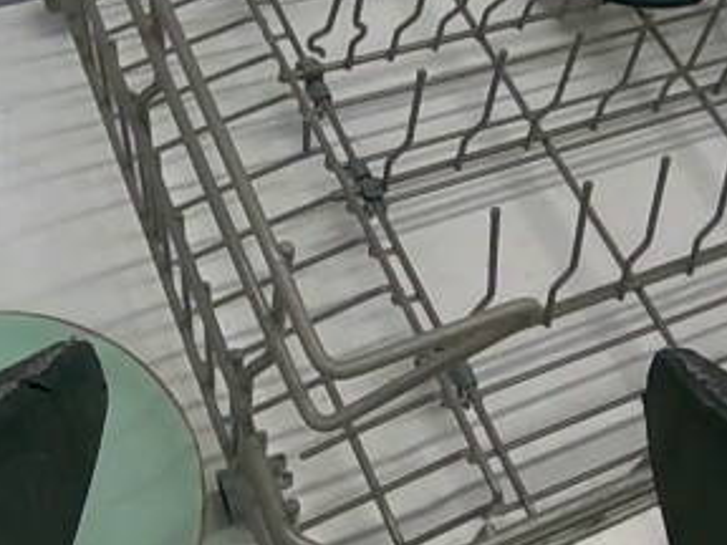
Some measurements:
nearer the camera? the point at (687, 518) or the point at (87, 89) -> The point at (687, 518).
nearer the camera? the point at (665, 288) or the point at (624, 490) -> The point at (624, 490).
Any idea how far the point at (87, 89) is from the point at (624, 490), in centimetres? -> It's about 39.7 cm.
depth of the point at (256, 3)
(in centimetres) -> The camera is 57.7 cm from the point at (256, 3).
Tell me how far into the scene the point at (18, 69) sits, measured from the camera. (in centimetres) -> 58.6 cm from the camera.
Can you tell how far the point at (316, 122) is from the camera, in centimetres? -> Somewhere near 53.7 cm.
